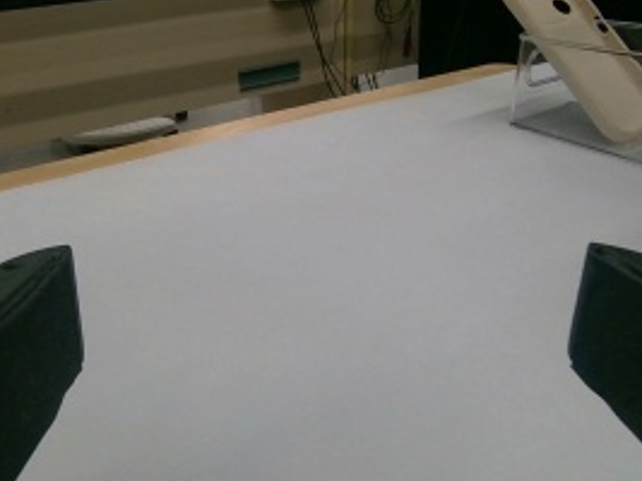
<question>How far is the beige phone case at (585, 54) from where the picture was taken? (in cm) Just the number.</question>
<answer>41.2</answer>
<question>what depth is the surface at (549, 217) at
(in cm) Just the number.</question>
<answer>32.0</answer>
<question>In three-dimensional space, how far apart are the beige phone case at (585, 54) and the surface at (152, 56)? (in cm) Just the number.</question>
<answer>121.8</answer>
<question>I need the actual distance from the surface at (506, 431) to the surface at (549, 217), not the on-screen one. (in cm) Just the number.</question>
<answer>16.8</answer>
